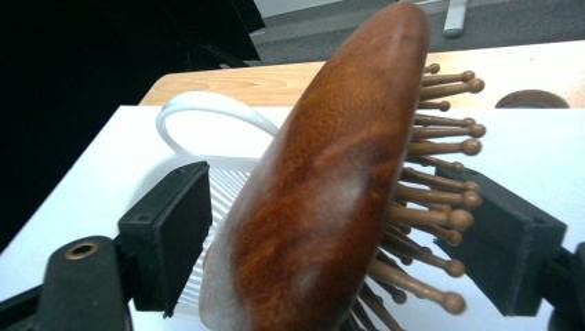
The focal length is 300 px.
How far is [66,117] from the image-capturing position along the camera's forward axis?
1033 millimetres

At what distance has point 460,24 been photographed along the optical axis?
1145 mm

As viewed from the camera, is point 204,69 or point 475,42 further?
point 204,69

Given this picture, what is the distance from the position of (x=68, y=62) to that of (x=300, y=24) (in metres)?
1.14

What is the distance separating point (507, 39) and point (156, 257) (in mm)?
1373

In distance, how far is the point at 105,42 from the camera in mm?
1116

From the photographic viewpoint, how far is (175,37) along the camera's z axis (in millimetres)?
1368

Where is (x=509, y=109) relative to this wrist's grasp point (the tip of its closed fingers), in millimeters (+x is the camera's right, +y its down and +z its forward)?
(164, -50, 123)

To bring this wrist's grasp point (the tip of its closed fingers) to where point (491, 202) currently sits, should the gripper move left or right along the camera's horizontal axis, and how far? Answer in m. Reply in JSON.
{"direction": "right", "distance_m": 0.037}

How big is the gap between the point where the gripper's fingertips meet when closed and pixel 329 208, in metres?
0.07

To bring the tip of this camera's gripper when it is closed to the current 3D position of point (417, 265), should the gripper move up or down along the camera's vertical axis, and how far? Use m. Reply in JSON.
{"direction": "down", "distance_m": 0.060}

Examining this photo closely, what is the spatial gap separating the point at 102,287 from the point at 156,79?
4.692 feet

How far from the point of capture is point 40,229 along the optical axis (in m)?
0.38

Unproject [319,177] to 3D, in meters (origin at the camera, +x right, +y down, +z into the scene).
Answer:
(0.004, 0.002, 0.043)

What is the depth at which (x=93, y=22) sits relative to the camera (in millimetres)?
1076

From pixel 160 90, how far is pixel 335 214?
55.2 cm

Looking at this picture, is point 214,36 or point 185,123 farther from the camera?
point 214,36

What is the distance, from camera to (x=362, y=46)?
0.06 metres

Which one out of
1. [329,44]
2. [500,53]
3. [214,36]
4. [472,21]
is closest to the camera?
[500,53]

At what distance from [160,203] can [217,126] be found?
12.15 inches

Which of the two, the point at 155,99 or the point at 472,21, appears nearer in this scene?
the point at 155,99

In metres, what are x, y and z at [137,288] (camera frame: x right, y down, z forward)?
(-0.035, 0.028, 0.067)

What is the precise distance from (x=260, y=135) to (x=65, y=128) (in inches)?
40.75

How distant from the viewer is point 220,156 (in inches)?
7.34

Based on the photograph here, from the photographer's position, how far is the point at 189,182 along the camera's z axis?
0.273 feet

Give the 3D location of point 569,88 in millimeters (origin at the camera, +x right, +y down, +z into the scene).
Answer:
(228, -63, 246)

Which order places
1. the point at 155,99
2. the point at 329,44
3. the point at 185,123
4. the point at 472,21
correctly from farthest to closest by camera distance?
the point at 329,44 > the point at 472,21 > the point at 155,99 > the point at 185,123
